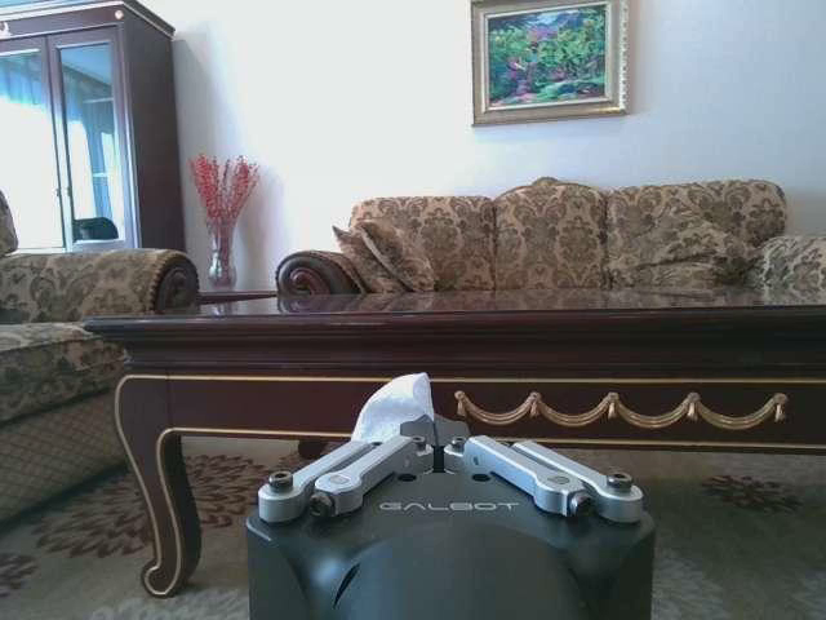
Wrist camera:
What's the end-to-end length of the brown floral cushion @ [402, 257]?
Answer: 39.4 cm.
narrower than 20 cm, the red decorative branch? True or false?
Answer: False.
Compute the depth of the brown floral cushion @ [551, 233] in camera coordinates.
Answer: 243.7 cm.
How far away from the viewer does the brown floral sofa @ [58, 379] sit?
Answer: 119.3 cm.
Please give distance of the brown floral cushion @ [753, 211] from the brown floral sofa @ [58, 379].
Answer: 266.9 cm.
